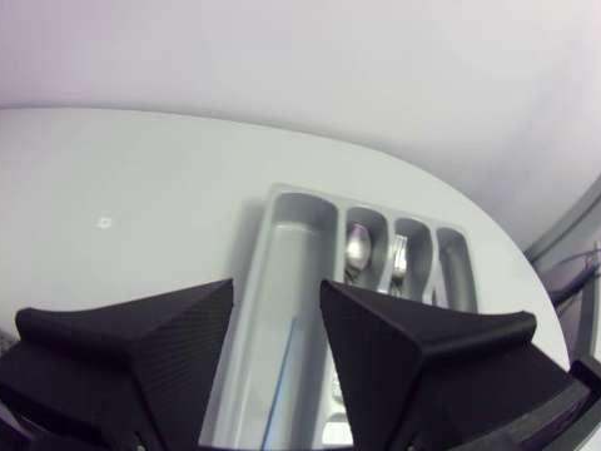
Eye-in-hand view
[request] Work out whether the surface at (137, 321) or the surface at (337, 13) is the more distant one.
(A) the surface at (337, 13)
(B) the surface at (137, 321)
[reply] A
[request] camera to the surface at (420, 222) distance pls
(A) 0.353 metres
(B) 0.231 metres
(C) 0.540 metres
[reply] A
[request] Length of the straight line joining the surface at (279, 216) and the surface at (212, 340)?
(A) 0.262 metres
(B) 0.555 metres
[reply] A
[request] Could you figure out which of the surface at (279, 216) and the surface at (212, 340) is farther away?
(A) the surface at (212, 340)
(B) the surface at (279, 216)
[reply] B
[request] Using depth, how far is the surface at (219, 229) from the surface at (420, 222)?
(A) 0.260 metres
(B) 0.126 metres
(C) 0.030 metres
(D) 0.061 metres
[reply] A
[request] What distance separates the surface at (137, 321) from the surface at (257, 424)?
(A) 0.239 metres
(B) 0.928 metres
(C) 1.827 metres
(D) 0.471 metres
[reply] A
[request] Depth to the surface at (257, 424), please.
(A) 0.226 metres
(B) 0.384 metres
(C) 0.133 metres
(D) 0.079 metres
[reply] A
